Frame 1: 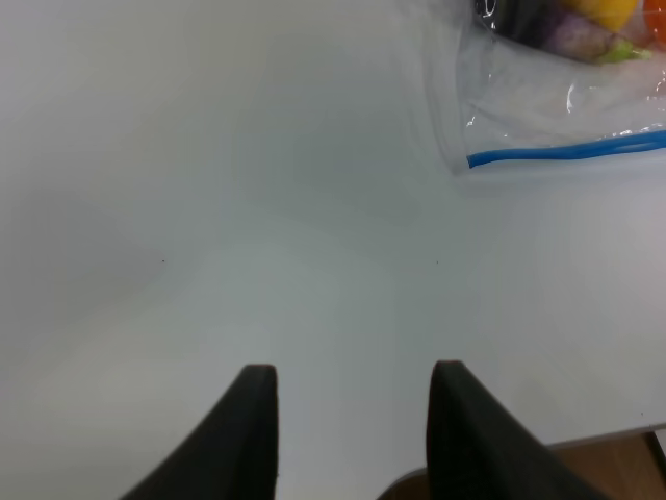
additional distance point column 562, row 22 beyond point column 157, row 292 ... 18.0cm.
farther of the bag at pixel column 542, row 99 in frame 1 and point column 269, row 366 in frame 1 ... The bag at pixel column 542, row 99 in frame 1.
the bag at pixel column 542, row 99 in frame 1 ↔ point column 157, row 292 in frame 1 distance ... 36.2cm.
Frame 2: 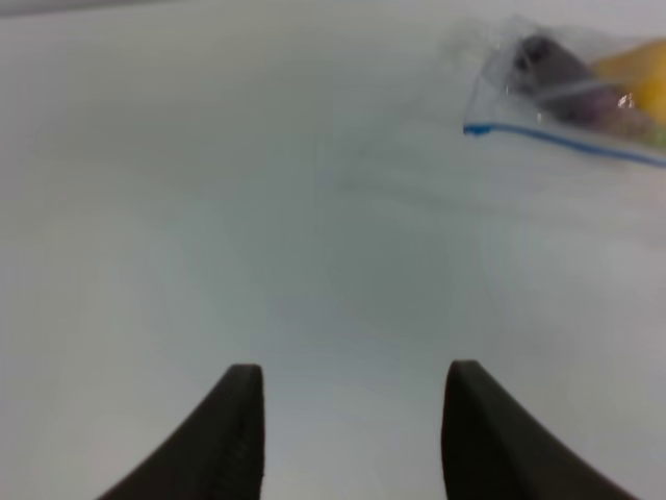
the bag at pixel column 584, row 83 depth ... 56.5cm.
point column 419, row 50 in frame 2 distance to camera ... 60.2cm.
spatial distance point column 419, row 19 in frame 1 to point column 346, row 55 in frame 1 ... 9.3cm.
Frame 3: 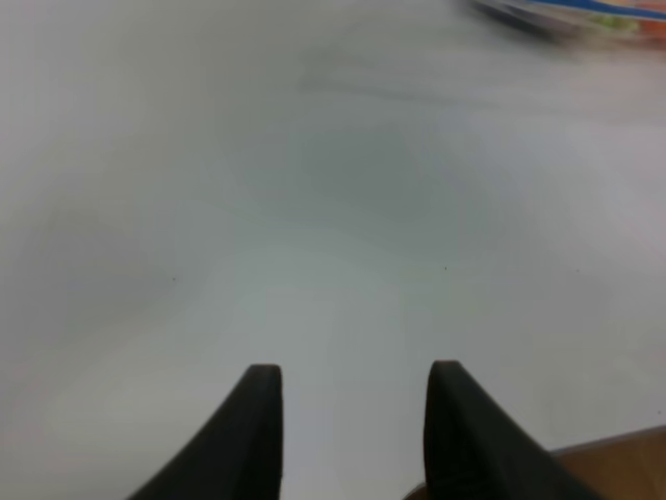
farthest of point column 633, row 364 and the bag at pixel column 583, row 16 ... The bag at pixel column 583, row 16.
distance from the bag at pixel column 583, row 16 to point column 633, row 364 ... 34.1cm.
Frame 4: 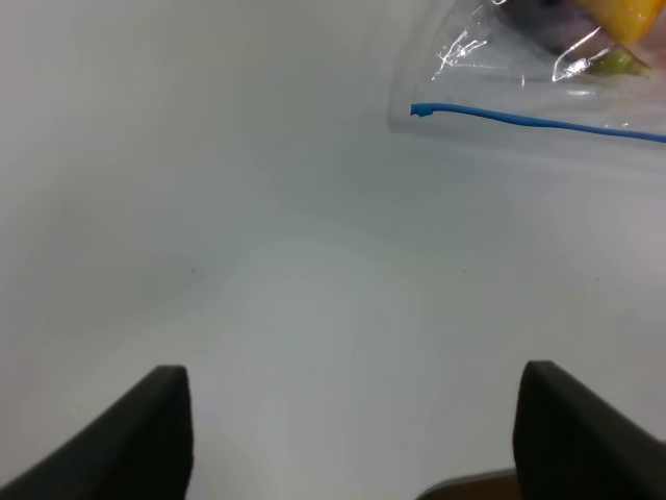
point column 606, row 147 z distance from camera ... 51.5cm.
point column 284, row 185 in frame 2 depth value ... 52.6cm.
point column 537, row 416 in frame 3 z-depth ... 37.8cm.
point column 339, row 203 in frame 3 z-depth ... 46.8cm.
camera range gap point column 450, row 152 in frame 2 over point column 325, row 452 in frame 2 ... 12.0cm.
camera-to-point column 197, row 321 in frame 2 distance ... 46.8cm.
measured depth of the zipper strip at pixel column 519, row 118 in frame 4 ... 52.8cm.
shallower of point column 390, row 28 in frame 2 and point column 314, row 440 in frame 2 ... Point column 314, row 440 in frame 2.
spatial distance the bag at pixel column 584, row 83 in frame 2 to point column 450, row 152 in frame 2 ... 13.7cm.
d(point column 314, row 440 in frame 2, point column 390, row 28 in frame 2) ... 39.4cm.
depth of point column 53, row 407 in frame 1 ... 35.5cm.
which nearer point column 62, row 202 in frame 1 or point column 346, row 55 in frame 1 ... Point column 62, row 202 in frame 1.
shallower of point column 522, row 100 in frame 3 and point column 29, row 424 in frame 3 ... Point column 29, row 424 in frame 3.
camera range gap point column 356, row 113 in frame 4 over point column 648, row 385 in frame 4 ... 12.9cm.
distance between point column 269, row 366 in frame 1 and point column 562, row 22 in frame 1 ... 42.5cm.
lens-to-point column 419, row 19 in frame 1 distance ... 59.6cm.
